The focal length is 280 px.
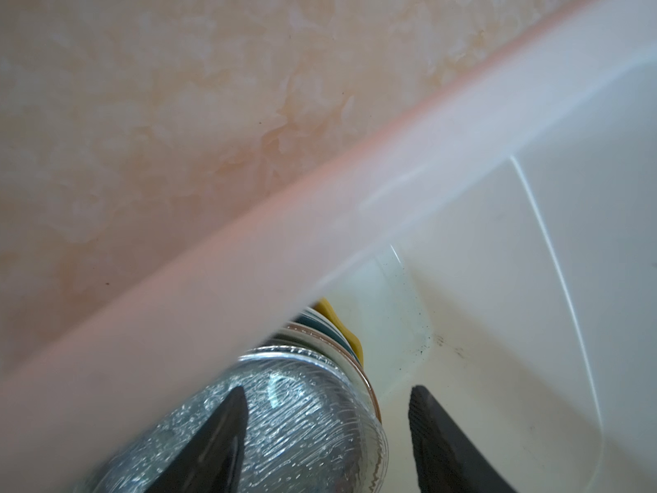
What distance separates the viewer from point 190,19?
0.173m

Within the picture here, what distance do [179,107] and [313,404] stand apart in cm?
18.6

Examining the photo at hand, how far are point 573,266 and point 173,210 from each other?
0.221 meters

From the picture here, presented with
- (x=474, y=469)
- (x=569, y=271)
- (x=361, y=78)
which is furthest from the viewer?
(x=361, y=78)

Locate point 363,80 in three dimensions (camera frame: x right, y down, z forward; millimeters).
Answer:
(27, -121, 211)

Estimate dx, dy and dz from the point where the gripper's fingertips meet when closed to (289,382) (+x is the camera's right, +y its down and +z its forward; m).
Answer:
(-0.020, 0.012, 0.038)

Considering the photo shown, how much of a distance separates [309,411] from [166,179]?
160 mm

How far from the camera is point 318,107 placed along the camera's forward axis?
20.4 cm

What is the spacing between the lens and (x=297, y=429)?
5.47 inches

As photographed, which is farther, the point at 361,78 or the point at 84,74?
the point at 361,78

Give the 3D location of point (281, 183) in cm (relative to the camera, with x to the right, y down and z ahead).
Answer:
(-3.5, -4.4, 20.5)

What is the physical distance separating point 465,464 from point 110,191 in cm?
21.8

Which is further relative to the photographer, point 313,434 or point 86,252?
point 86,252

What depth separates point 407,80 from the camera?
0.222m

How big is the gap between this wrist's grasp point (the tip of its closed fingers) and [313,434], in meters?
0.061

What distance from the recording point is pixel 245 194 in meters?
0.199

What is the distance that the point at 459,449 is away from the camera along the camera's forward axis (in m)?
0.067

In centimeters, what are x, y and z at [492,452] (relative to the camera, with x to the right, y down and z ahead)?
(11.0, 12.9, 18.5)

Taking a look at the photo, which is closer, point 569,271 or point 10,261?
point 569,271

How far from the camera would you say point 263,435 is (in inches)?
5.30

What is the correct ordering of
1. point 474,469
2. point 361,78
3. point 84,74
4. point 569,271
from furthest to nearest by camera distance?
point 361,78
point 84,74
point 569,271
point 474,469

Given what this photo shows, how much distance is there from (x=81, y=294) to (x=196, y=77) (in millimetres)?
150

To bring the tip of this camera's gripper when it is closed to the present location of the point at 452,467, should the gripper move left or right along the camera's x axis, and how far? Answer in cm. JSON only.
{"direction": "right", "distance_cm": 2.8}

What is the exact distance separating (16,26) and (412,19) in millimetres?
253

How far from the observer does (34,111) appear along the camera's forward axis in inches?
6.23

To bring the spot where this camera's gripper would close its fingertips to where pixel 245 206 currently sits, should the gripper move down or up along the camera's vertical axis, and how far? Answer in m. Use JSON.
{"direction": "up", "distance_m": 0.076}

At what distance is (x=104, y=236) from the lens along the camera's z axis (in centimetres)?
17.8
